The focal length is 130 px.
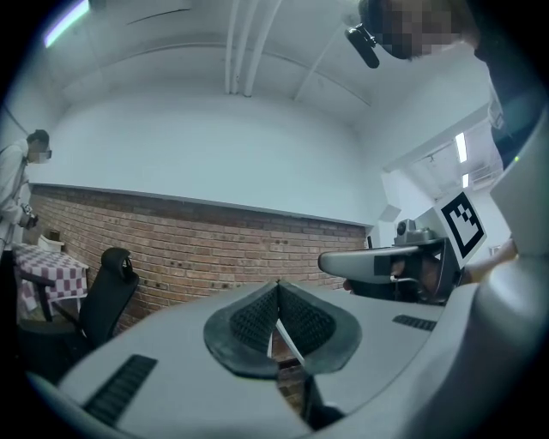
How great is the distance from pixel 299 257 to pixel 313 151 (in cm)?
107.1

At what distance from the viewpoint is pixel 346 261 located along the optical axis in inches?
4.70

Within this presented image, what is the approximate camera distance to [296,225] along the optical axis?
113.1cm

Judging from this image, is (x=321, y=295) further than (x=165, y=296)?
No

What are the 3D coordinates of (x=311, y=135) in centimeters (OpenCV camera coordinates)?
(40.9, -94.8, 131.1)

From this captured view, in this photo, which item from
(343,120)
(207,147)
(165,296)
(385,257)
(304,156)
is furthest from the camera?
(343,120)

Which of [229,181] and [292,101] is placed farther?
[292,101]

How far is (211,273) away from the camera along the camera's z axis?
827 mm

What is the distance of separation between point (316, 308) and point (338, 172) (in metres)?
1.495

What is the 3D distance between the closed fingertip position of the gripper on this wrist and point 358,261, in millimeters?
74

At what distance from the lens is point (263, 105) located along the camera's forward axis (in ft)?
3.970

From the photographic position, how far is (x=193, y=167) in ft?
2.710

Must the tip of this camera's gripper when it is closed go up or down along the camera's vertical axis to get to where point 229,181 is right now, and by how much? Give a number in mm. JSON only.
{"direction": "up", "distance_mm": 318}

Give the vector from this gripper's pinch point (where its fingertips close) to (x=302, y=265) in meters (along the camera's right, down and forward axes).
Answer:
(0.217, 0.355, 0.951)

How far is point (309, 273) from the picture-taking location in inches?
41.87

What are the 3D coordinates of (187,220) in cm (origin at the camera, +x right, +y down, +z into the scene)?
(-65.8, 2.3, 85.7)

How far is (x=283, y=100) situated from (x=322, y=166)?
1073 millimetres

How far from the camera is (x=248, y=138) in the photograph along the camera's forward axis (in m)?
1.033

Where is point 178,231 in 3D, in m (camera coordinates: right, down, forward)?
(-0.711, 0.104, 0.819)

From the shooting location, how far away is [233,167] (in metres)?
0.927

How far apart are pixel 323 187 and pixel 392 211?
0.966 meters

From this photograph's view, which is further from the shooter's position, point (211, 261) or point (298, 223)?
point (298, 223)

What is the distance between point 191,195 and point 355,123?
2.495 meters

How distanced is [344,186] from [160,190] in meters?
1.627

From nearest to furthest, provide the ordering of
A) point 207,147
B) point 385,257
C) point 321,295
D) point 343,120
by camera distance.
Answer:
1. point 321,295
2. point 385,257
3. point 207,147
4. point 343,120

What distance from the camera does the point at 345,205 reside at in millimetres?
1206

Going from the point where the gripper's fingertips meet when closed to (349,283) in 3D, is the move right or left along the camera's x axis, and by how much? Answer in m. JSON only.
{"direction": "right", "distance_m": 0.078}
